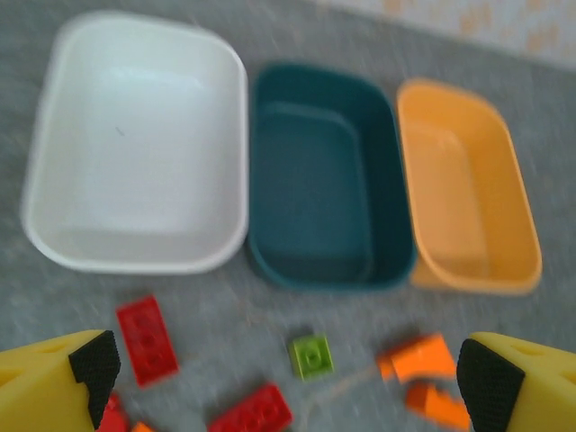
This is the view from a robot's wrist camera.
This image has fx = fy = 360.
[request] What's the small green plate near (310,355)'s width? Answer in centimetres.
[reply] My estimate is 3.6 centimetres.
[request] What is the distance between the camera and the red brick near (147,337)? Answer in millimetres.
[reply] The camera is 284 millimetres from the red brick near (147,337).
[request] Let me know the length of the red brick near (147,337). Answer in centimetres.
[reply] About 6.4 centimetres.
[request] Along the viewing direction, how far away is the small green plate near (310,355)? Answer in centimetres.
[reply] Somewhere near 31.9 centimetres.
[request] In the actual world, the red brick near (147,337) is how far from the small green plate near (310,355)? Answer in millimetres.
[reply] 142 millimetres
